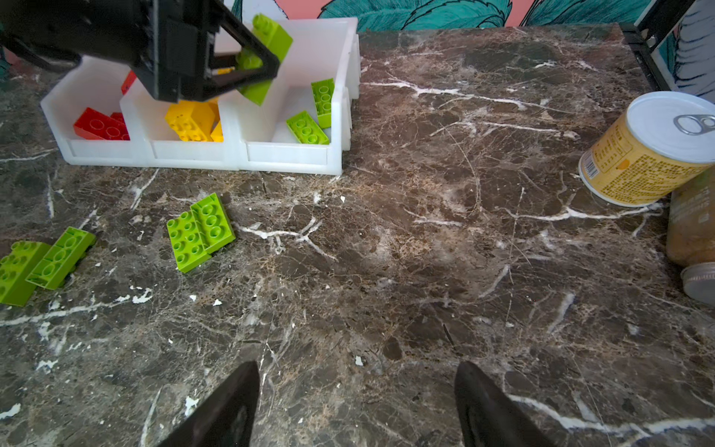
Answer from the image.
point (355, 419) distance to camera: 7.7 in
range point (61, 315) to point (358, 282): 12.3 in
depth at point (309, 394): 8.2 in
